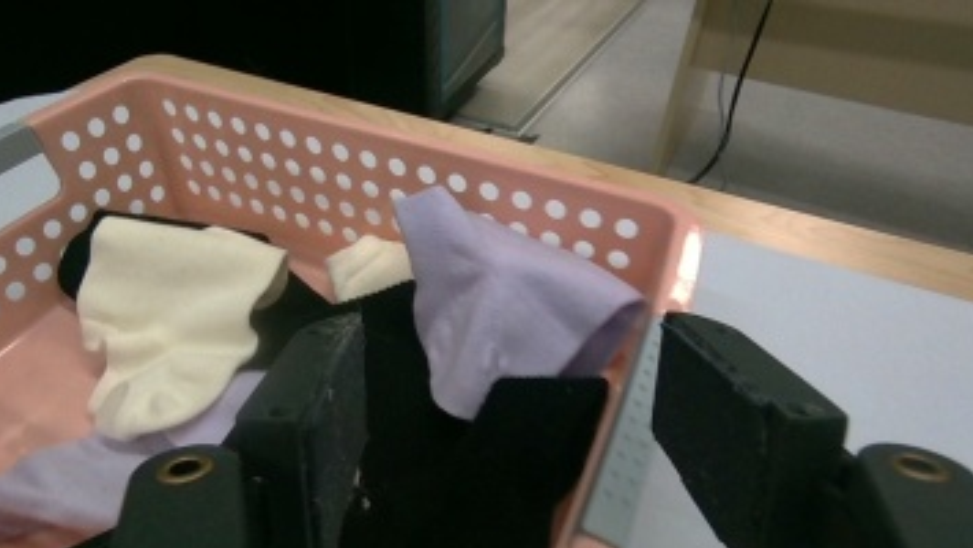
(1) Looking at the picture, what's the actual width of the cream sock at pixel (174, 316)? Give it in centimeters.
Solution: I'd put it at 8.0 cm.
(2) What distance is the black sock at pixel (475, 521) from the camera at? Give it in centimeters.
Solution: Roughly 18.5 cm.
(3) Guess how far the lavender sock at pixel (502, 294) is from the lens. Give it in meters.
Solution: Approximately 0.215 m.
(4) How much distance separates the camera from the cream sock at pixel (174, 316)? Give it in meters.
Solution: Estimated at 0.257 m.
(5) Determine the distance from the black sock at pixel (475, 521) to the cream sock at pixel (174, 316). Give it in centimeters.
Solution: Close to 16.2 cm.
